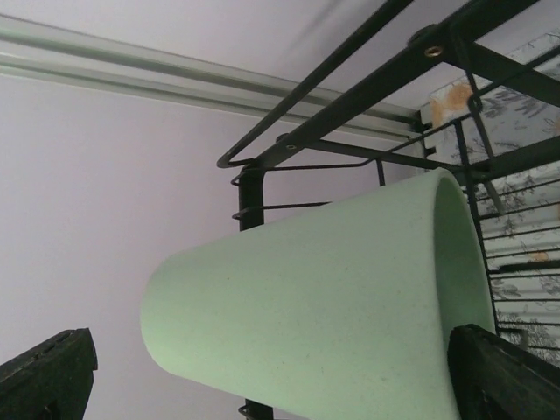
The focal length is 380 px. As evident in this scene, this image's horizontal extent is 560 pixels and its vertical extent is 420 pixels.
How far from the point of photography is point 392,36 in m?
0.315

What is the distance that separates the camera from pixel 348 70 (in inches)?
13.99

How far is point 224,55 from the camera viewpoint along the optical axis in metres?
0.322

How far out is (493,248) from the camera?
34.6cm

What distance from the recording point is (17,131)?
26.7 centimetres

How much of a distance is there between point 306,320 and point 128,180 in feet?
0.792

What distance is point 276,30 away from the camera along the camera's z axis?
29.5 centimetres

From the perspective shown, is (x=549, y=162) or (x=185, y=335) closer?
(x=185, y=335)

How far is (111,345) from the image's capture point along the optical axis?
0.273 metres

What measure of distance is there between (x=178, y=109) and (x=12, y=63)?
0.126 m

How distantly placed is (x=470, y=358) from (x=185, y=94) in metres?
0.306

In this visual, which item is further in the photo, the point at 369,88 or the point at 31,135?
the point at 31,135

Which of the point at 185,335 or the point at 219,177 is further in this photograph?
the point at 219,177

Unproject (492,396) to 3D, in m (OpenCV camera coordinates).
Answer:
(0.043, 0.038, 0.078)

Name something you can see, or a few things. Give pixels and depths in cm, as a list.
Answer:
- cup (318, 306): 10.1 cm

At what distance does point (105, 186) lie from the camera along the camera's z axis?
28.9cm

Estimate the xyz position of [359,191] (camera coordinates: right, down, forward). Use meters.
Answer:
(0.086, -0.021, 0.421)

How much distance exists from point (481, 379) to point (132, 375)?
26.3 centimetres
